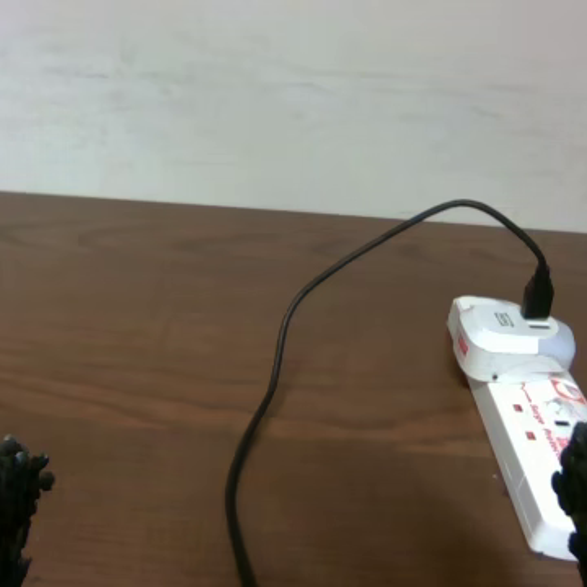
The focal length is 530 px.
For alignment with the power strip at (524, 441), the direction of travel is right.
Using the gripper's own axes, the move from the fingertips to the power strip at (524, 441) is 13.3 cm right, 12.5 cm down and 15.9 cm forward.
